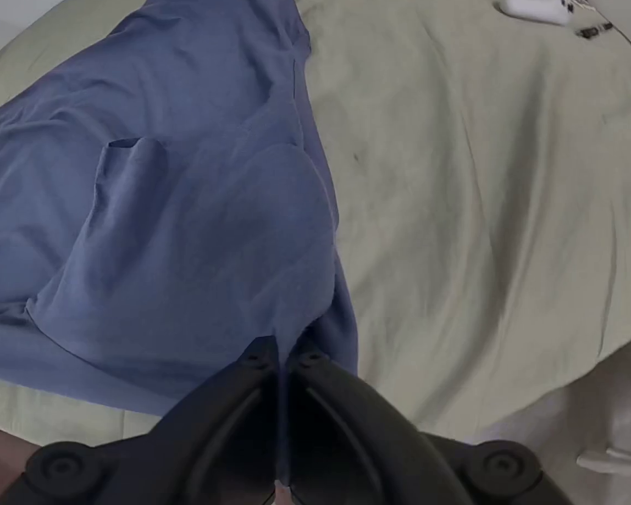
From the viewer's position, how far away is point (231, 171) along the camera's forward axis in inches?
7.74

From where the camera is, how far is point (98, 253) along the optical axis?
172 mm

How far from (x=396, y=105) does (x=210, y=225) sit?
16.6cm

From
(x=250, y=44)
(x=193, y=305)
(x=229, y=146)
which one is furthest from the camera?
(x=250, y=44)

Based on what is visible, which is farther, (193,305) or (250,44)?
(250,44)

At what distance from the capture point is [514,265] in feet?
0.557

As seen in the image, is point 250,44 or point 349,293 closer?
point 349,293

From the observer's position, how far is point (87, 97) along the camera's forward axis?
0.849ft

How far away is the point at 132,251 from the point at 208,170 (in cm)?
7.7

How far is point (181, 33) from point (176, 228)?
250 mm

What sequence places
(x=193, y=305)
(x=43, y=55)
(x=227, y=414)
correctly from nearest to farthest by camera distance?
(x=227, y=414), (x=193, y=305), (x=43, y=55)

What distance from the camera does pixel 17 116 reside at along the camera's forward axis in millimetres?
282

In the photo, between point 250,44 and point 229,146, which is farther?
point 250,44

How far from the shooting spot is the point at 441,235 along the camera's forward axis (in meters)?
0.184

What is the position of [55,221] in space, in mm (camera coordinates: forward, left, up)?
(206, 223, 20)

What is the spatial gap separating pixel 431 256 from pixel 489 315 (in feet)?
0.163

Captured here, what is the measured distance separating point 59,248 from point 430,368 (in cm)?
28.0

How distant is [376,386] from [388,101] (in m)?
0.201

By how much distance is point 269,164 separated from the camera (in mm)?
188

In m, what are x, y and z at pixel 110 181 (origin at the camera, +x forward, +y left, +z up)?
(0.201, 0.158, 0.052)

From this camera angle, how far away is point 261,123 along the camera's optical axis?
0.207 meters

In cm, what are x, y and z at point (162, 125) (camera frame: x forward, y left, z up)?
(22.8, 12.9, 10.6)

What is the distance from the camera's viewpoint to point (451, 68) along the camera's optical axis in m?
0.230
